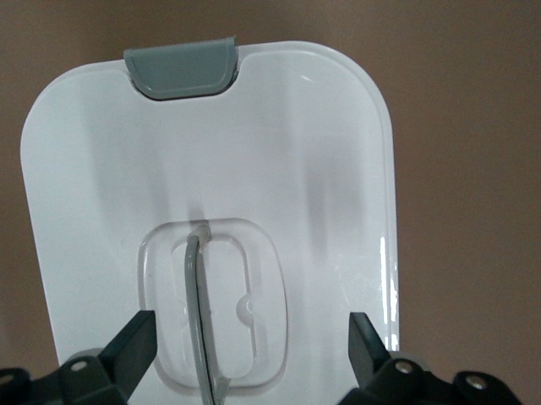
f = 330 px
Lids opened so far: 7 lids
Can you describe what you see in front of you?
A glossy white plastic lid with rounded corners sits against a plain brown surface. It has a grey clip at its top edge and a grey handle over a recessed area. Two black gripper fingers reach in from the bottom corners.
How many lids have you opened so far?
I have opened 7 lids so far.
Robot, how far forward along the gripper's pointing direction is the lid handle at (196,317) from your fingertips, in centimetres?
3.3 centimetres
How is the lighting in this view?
Fairly dim, with some glossy reflections
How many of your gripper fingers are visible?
Two gripper fingers are visible.
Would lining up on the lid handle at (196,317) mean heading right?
No
